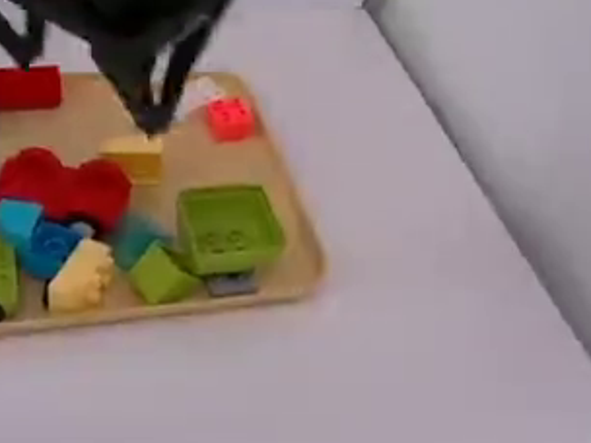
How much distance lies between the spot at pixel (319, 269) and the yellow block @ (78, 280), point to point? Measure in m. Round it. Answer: It comes to 0.17m.
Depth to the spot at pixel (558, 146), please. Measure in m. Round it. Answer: Looks like 0.61m.
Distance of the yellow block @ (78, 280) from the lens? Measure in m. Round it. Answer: 0.48m, roughly.
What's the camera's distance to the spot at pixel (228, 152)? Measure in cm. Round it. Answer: I'd estimate 63cm.
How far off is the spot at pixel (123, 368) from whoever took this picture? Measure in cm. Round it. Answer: The camera is 47cm from the spot at pixel (123, 368).
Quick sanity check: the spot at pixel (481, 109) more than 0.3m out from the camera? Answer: Yes
